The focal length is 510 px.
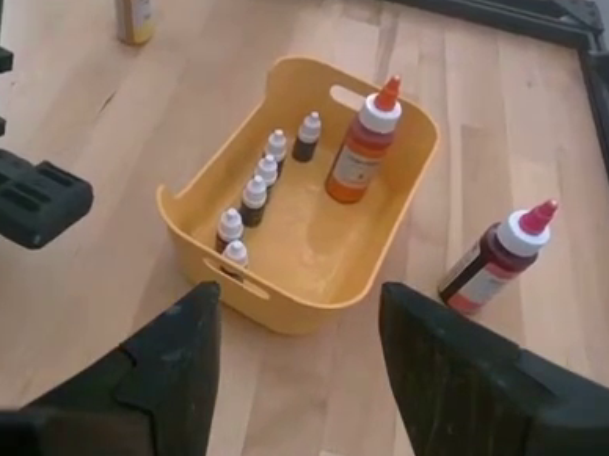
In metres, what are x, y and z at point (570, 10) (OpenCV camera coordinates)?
(0.328, -0.272, 0.675)

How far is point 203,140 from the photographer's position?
1.472ft

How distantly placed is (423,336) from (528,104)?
0.56 meters

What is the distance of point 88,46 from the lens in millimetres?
486

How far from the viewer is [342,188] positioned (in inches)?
16.60

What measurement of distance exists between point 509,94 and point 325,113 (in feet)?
0.85

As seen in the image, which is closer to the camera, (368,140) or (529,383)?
(529,383)

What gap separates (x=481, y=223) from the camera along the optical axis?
0.47m

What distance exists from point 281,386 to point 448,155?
0.935 feet

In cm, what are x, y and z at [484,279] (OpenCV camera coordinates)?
(12.3, 3.6, 37.1)

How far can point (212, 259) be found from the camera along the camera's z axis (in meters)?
0.30

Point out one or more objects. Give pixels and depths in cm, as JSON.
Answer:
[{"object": "taller red-tipped bottle", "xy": [364, 140], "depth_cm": 38.2}]

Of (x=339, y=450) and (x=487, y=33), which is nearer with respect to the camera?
(x=339, y=450)

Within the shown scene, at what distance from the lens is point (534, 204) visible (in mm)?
495

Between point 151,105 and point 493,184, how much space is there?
32.6 cm

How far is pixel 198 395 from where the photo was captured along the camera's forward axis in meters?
0.08

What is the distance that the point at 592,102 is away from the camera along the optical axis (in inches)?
23.72
